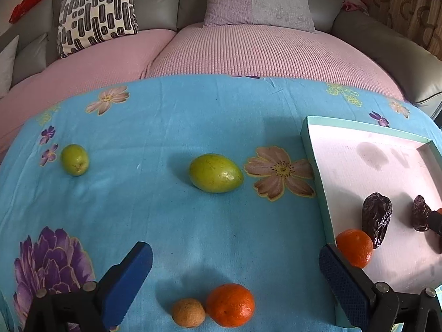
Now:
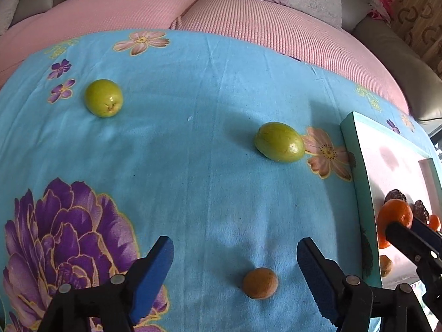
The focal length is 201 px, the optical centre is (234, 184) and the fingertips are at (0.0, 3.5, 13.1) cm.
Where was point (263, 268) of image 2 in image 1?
[195, 299]
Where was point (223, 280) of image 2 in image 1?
[158, 308]
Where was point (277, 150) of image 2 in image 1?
[205, 183]
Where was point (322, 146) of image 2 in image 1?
[275, 164]
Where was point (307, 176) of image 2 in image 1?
[251, 202]
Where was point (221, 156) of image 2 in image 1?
[160, 196]
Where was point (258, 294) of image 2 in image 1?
[187, 324]
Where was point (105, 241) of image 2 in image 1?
[75, 273]
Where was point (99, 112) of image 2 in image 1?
[72, 172]
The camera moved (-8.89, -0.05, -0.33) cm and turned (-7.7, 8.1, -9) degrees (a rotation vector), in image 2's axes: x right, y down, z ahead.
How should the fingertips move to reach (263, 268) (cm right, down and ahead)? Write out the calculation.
Match in image 1: (195, 299)
Lens distortion: too large to triangulate
Depth: about 13.9 cm
Right of the camera: about 2.2 cm
Down from the camera: about 6.2 cm
Offset = (right, down, depth) - fingertips = (2.2, 6.2, 13.9) - (0.0, 3.5, 13.1) = (2.2, 2.7, 0.8) cm
Between the fingers? no
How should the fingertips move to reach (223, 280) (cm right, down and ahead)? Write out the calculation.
Match in image 1: (158, 308)
Lens distortion: too large to triangulate
Depth: about 14.1 cm
Right of the camera: about -0.8 cm
Down from the camera: about 7.3 cm
Offset = (right, down, depth) - fingertips = (-0.8, 7.3, 14.1) - (0.0, 3.5, 13.1) = (-0.8, 3.8, 1.0) cm
Between the fingers? no
